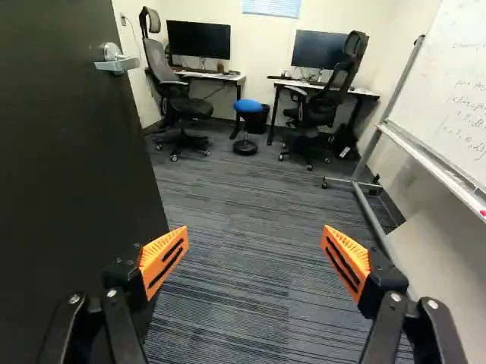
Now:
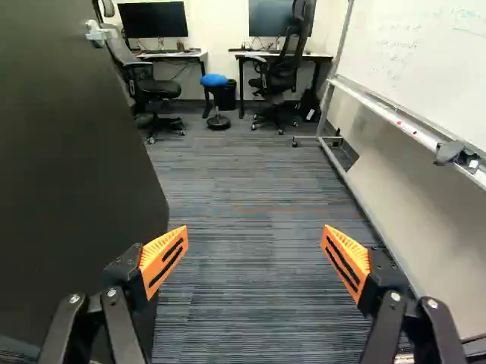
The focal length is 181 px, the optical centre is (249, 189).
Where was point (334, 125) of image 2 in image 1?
[372, 170]
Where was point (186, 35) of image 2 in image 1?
[228, 57]
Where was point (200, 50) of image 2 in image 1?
[239, 73]
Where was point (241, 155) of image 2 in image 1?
[263, 189]
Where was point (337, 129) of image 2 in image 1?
[376, 175]
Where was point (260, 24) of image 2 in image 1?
[305, 55]
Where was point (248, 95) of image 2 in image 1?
[280, 122]
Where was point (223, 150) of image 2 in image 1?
[245, 180]
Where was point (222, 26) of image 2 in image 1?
[265, 52]
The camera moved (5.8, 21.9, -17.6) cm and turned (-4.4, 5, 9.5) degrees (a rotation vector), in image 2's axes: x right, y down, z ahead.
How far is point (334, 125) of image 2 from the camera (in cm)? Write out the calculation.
In image 1: (372, 170)
Lens distortion: small
Corrected for the turn = (372, 170) rotated by (4.4, -5, -9.5) degrees = (346, 139)
Disparity in y = 139 − 125 = 14 px
Pixels from centre = 139 − 189 = -50 px
Depth = (focal length × move down − pixels from centre × move ahead) ÷ disparity = (181 × 21.9 − (-50) × (-17.6)) ÷ 14 = (3963.9 − 880) ÷ 14 = 3083.9 ÷ 14 = 220.3 cm
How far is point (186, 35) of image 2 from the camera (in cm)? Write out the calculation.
In image 1: (228, 57)
Lens distortion: small
Corrected for the turn = (228, 57) rotated by (4.4, -5, -9.5) degrees = (185, 39)
Disparity in y = 39 − 35 = 4 px, too small to triangulate
Depth by eye ≈ 235.8 cm
